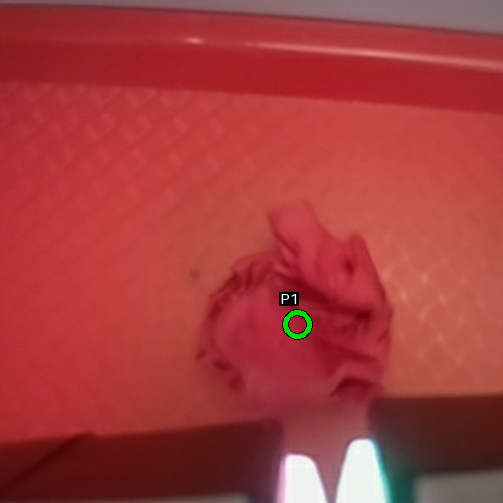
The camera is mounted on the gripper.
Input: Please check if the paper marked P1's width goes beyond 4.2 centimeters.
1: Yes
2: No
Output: 1
